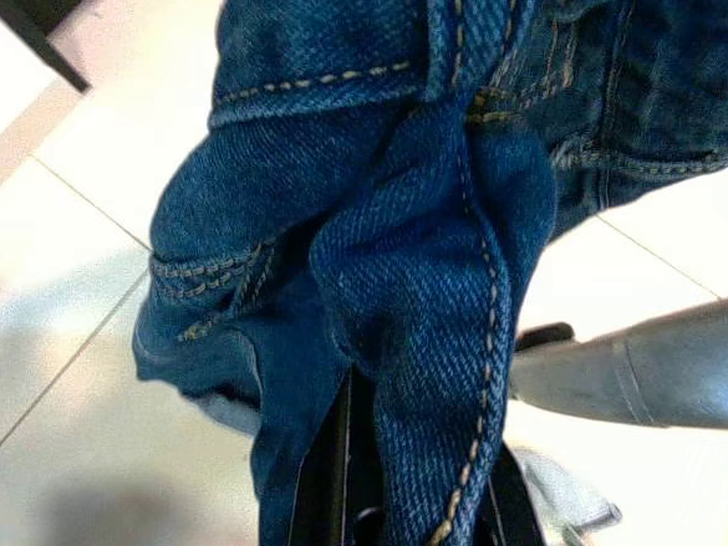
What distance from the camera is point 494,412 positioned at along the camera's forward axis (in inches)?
2.43

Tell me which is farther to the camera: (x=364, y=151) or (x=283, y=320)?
(x=283, y=320)

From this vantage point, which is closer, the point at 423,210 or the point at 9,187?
the point at 423,210

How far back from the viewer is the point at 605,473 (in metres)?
0.701

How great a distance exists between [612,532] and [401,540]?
2.523ft

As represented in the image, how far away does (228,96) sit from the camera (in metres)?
0.074

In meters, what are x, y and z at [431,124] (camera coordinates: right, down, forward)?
(0.009, -0.020, 0.067)

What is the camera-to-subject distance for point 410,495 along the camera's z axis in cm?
6.2

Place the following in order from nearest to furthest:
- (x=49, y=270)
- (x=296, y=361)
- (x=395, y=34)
1. (x=395, y=34)
2. (x=296, y=361)
3. (x=49, y=270)

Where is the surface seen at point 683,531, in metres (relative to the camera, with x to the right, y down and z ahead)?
(0.428, 0.346, 0.687)

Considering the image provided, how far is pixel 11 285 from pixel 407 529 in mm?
834

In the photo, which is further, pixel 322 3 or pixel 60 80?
pixel 60 80

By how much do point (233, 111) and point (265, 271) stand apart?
43 mm

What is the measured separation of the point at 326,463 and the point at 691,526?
0.820 meters

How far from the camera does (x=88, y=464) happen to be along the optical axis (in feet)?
2.216

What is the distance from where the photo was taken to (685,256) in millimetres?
780

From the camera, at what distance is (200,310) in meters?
0.123

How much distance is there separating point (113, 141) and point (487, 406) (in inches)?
32.68

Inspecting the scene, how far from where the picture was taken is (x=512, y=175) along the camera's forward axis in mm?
76

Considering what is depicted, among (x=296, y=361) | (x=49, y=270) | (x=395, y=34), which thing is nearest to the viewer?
(x=395, y=34)

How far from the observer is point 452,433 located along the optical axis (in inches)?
2.41

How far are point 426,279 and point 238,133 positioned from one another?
0.035 metres

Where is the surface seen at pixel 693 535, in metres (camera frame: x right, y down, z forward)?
(0.440, 0.351, 0.686)
